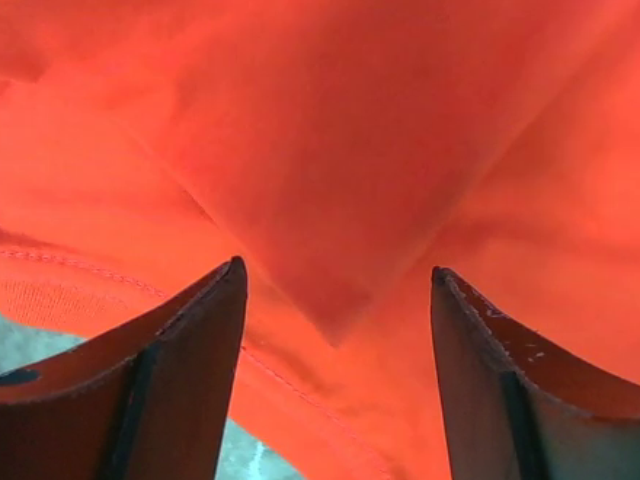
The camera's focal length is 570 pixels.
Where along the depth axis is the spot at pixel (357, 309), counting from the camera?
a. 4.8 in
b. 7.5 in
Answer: b
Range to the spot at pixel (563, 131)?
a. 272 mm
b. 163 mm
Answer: b
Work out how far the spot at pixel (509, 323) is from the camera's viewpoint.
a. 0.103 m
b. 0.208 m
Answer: a
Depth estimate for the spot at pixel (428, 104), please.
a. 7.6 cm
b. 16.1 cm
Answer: b
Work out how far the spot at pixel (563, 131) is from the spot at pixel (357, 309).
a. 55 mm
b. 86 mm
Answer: b
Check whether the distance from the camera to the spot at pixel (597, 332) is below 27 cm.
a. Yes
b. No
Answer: a
